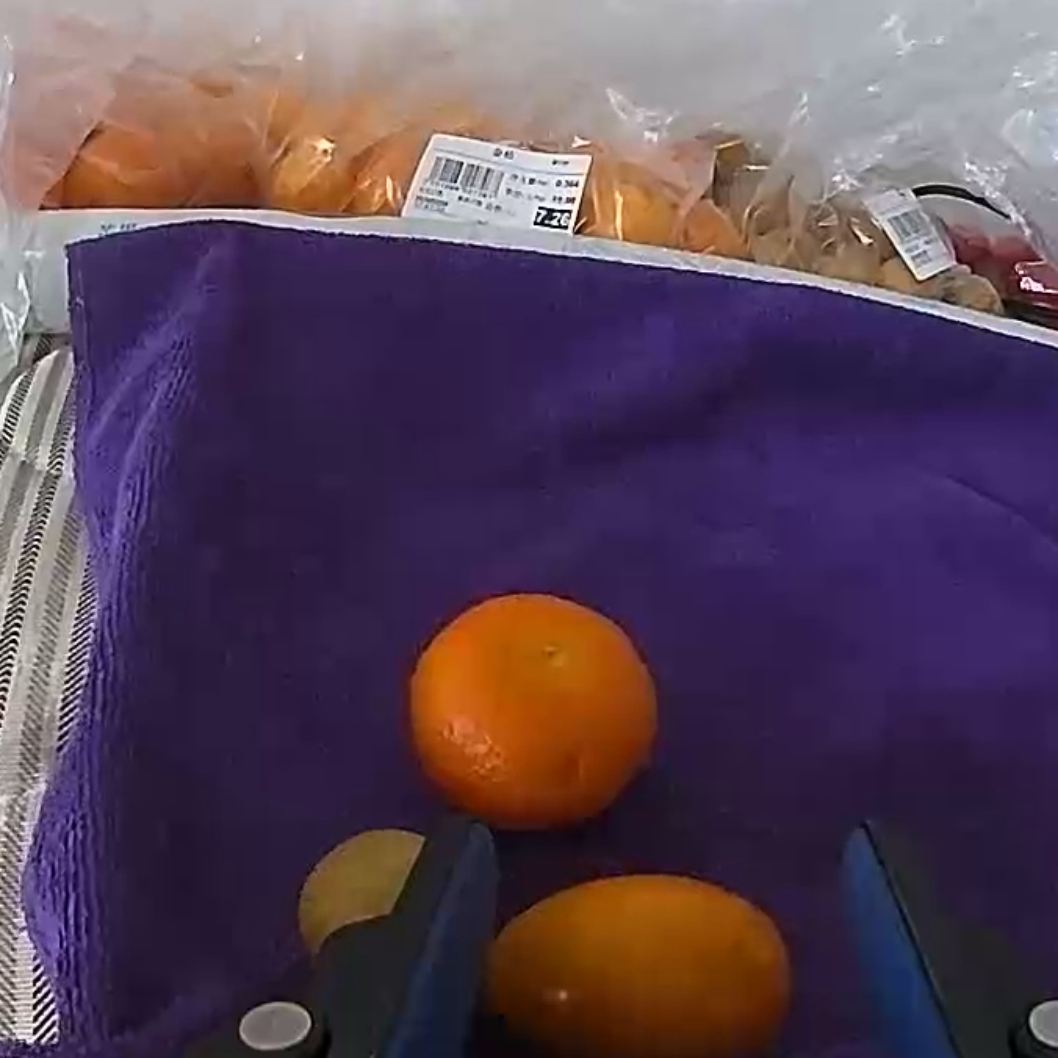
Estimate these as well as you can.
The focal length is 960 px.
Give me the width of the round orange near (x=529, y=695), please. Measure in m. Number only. 0.040
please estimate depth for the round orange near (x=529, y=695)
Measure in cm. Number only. 14.5
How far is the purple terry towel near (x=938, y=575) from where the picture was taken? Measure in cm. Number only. 23.9
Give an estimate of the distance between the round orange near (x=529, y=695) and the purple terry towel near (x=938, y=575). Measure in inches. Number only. 5.2
